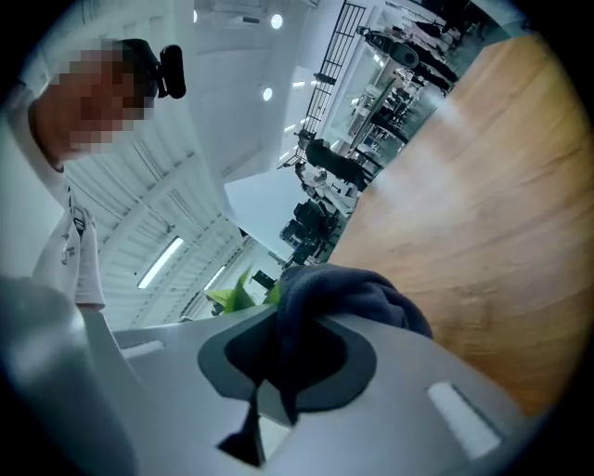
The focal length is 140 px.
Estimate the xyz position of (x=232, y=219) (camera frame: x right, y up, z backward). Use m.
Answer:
(-1.555, 0.371, -3.403)

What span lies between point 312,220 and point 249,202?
184.9 cm

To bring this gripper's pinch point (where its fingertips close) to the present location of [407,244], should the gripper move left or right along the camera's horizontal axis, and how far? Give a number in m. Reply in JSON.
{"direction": "right", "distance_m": 0.224}

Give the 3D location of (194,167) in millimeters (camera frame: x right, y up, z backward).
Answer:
(-1468, 988, -1713)

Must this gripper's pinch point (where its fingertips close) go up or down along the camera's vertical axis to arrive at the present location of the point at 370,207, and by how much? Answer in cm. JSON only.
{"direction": "up", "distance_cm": 16.9}

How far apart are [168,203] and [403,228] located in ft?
9.249

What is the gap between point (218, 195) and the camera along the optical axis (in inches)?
101.64

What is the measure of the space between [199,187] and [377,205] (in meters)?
2.832

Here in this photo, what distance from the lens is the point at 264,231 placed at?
11.328 ft

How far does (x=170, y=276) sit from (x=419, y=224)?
4199 mm

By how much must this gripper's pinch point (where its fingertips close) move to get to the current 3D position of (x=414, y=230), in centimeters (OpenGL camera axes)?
(24.5, 6.2, -12.0)

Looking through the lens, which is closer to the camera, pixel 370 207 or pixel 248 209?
pixel 370 207

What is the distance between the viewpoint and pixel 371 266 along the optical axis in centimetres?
30.2

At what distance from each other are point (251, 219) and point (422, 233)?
3569 mm

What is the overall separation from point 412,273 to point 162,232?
3.162 meters

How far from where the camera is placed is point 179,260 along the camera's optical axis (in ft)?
9.386

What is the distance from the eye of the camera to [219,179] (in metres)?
2.319

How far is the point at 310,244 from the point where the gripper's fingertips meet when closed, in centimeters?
160.2

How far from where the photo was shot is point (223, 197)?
9.045 ft

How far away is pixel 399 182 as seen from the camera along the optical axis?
41.1 cm

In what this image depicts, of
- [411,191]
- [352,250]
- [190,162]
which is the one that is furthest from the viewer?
[190,162]

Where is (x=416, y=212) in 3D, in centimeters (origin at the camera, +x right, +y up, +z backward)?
(26.9, 4.8, -24.8)

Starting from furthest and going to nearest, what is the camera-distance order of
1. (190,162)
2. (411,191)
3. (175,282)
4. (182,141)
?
(175,282) → (190,162) → (182,141) → (411,191)

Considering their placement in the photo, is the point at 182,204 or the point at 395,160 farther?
the point at 182,204

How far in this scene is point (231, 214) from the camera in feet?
10.981

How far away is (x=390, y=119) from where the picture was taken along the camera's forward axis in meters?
2.912

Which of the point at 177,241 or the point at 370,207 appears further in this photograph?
the point at 177,241
